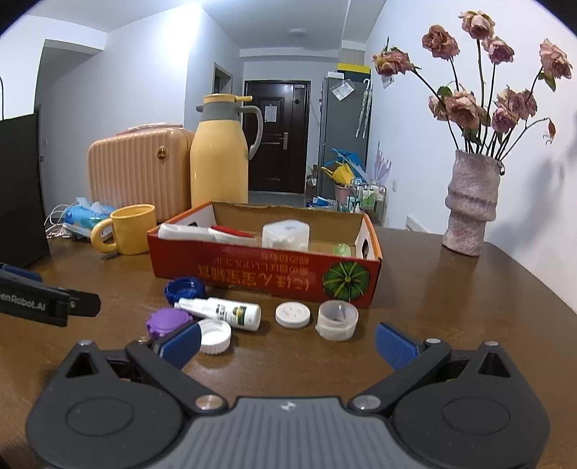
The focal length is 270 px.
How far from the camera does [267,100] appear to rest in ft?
13.586

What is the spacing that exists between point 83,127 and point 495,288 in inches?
161.88

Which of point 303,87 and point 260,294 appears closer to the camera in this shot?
point 260,294

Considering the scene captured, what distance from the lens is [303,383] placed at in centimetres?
22.7

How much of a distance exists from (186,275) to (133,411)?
34.2 cm

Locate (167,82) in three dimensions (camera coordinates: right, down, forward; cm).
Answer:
(-132.7, -193.2, 222.7)

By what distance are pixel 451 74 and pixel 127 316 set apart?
56.56 inches

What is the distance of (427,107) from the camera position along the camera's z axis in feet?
3.851

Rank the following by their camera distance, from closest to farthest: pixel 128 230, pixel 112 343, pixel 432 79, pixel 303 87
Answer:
pixel 112 343, pixel 128 230, pixel 432 79, pixel 303 87

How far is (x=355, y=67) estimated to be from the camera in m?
2.534

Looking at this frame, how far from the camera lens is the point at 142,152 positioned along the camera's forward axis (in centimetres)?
52.7

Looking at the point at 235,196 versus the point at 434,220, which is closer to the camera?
the point at 235,196

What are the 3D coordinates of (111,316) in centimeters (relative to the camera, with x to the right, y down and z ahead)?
(-22.8, 7.2, 28.4)

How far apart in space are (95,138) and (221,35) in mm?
2253

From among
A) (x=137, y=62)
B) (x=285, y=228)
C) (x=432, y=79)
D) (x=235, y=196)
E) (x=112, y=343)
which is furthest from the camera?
(x=137, y=62)

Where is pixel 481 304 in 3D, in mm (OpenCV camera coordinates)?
(311, 71, 350)

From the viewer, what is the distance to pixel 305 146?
4.375 m

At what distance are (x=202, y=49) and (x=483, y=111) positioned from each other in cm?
333.9

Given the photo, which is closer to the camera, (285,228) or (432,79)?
(285,228)

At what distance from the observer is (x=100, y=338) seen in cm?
24.6

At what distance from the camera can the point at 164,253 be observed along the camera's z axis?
0.359 m

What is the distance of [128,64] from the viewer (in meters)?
2.104

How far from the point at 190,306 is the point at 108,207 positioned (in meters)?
0.444
